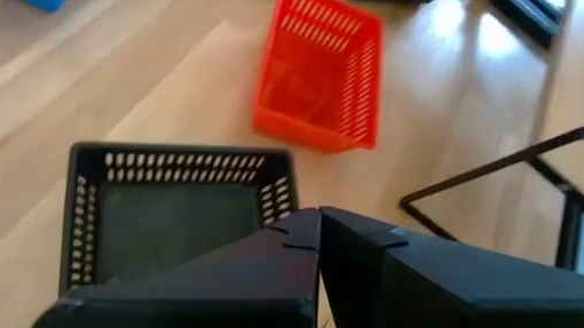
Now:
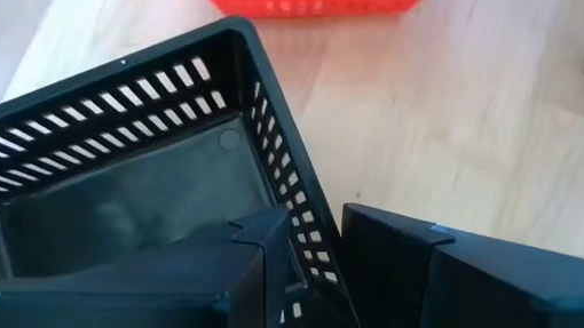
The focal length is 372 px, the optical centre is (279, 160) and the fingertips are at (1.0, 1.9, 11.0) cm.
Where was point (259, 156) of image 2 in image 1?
[259, 210]
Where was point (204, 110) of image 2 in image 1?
[242, 178]
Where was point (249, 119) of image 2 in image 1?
[259, 190]
